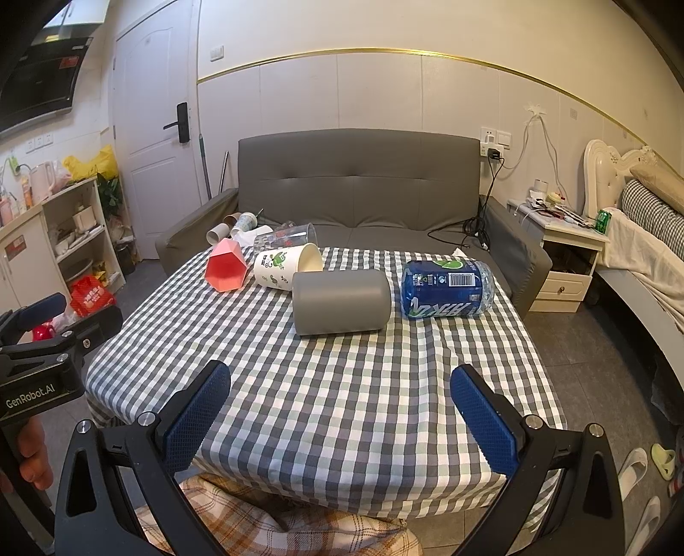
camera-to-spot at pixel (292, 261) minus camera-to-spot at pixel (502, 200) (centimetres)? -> Just about -80.3 cm.
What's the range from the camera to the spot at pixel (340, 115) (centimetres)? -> About 106.1 cm from the camera.
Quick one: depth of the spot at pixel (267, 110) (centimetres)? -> The depth is 107.5 cm.
